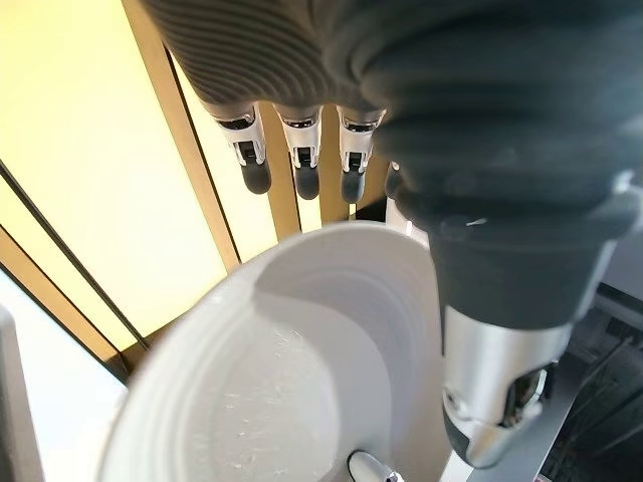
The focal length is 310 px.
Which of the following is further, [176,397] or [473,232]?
[176,397]

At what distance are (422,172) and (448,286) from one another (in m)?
0.029

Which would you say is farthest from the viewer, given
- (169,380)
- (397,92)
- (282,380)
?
(282,380)

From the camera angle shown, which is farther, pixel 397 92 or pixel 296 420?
pixel 296 420

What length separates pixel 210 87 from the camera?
89mm

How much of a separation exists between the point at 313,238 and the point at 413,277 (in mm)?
54

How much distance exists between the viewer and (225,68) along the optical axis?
0.265 ft

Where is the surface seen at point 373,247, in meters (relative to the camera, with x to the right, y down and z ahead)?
(0.018, -0.005, 0.126)

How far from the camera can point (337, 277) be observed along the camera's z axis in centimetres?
13.5

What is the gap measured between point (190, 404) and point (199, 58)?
0.106 metres

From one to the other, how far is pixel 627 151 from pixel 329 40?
5.6 centimetres

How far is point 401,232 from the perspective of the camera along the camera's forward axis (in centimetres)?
12.2

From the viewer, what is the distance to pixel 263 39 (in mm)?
70

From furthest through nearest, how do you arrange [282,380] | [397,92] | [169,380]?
1. [282,380]
2. [169,380]
3. [397,92]

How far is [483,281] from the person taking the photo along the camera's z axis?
69 millimetres

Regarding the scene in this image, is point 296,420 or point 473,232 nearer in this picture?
point 473,232

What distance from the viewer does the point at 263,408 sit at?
0.136m

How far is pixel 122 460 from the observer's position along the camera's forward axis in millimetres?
92

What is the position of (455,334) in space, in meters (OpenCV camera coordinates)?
(0.033, 0.020, 0.083)

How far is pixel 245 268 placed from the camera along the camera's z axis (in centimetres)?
10.3

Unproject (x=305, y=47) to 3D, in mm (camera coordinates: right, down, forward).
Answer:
(-5, -47, 70)

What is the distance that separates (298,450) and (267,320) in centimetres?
6.5
